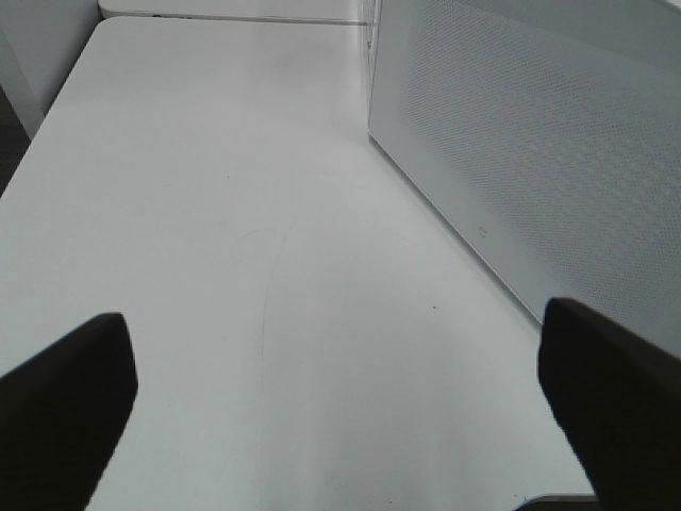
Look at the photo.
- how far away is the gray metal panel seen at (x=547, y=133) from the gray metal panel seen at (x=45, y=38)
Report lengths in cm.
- approximately 55 centimetres
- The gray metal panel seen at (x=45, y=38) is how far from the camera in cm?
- approximately 60 centimetres
